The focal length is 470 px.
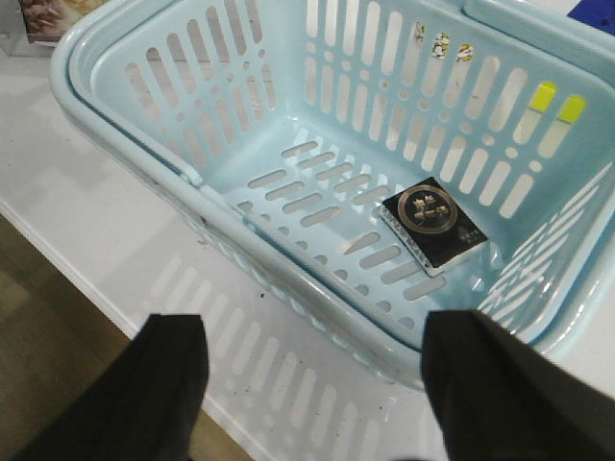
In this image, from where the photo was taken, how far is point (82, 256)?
1.386 feet

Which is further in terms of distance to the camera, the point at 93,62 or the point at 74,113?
the point at 93,62

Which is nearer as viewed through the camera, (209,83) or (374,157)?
(209,83)

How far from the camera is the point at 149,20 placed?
0.313 metres

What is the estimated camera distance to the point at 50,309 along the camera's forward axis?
4.150 feet

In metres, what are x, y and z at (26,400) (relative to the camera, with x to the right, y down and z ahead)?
(-0.670, 0.438, 1.149)

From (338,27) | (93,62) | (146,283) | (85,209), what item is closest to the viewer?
(93,62)

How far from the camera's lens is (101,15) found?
0.294 metres

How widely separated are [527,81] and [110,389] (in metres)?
0.306

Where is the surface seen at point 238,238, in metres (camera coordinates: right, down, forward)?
(-0.030, 0.009, 0.214)

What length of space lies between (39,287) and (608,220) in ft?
4.574

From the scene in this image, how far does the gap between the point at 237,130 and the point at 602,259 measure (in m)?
0.321

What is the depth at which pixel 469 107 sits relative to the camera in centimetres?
34.6

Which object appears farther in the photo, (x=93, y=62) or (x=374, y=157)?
(x=374, y=157)

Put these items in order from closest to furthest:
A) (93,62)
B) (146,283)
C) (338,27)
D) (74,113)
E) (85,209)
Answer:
1. (74,113)
2. (93,62)
3. (338,27)
4. (146,283)
5. (85,209)

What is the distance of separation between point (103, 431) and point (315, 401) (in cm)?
30.1

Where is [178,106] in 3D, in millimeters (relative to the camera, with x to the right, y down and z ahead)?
(-98, -88, 370)

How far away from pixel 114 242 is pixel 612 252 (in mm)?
377

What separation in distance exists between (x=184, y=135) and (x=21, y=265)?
1.187 metres

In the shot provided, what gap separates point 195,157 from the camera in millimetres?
415

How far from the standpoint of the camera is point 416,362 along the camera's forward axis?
18.1cm

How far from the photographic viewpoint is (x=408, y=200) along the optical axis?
1.309 feet

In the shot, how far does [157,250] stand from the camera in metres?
0.422
